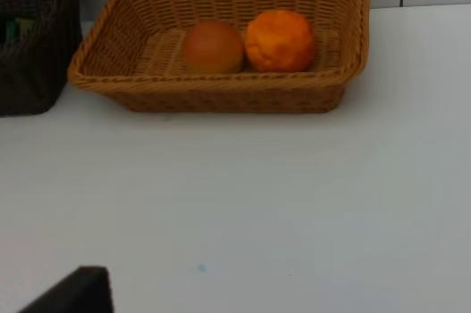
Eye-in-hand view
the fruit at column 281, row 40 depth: 53.7 cm.
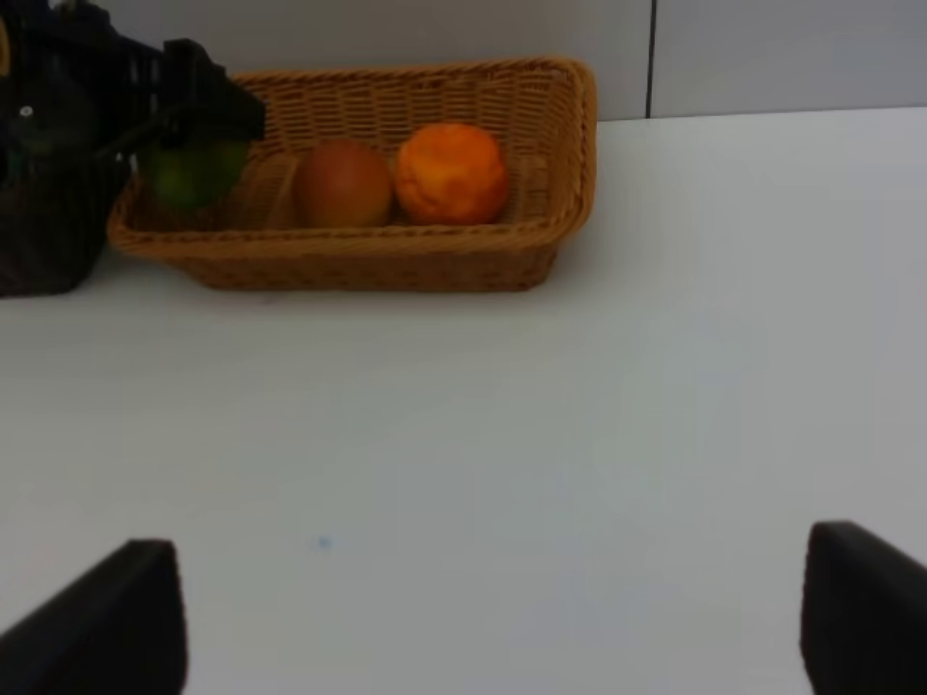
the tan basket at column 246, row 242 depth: 50.5 cm.
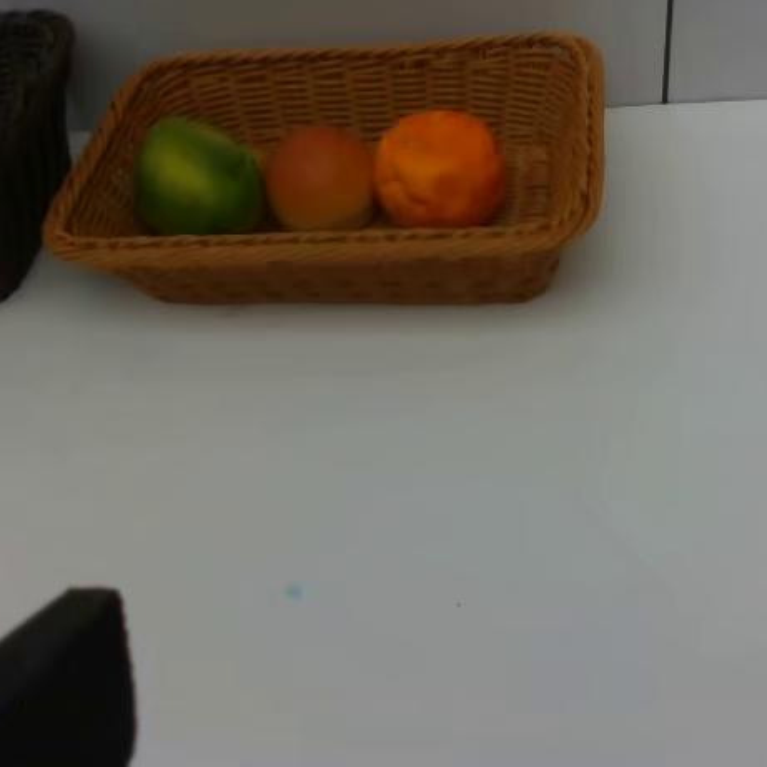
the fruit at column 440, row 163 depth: 53.8 cm.
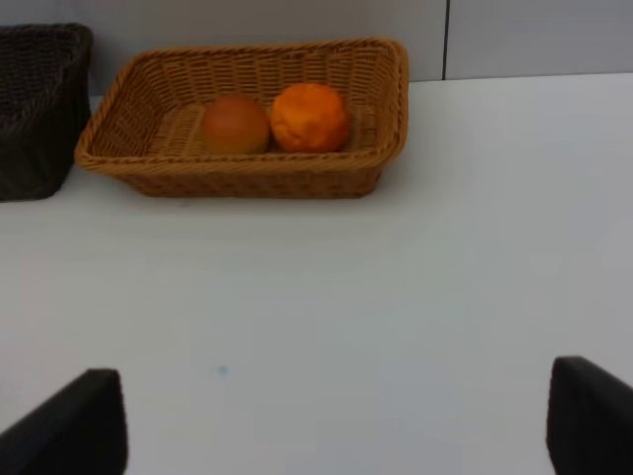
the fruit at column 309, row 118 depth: 53.7 cm.
